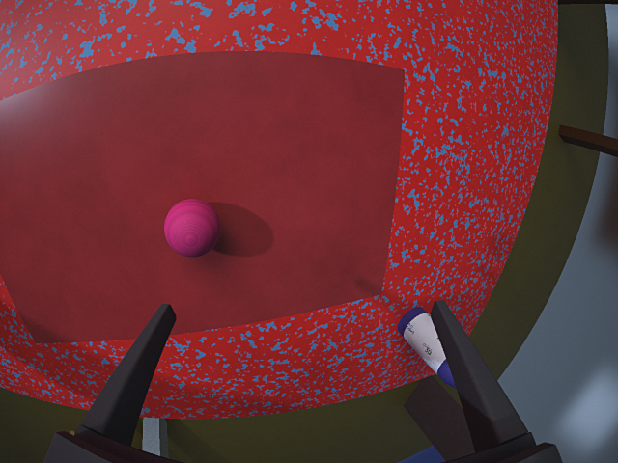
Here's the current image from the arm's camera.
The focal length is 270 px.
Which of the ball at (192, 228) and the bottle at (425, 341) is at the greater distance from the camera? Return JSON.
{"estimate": "bottle"}
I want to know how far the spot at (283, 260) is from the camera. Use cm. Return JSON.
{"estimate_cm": 23.2}
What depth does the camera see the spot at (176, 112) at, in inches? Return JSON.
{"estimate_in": 6.3}
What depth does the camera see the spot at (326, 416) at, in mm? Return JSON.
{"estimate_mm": 1747}
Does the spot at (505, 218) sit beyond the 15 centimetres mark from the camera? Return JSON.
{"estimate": true}
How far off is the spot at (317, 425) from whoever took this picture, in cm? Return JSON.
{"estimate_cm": 177.2}
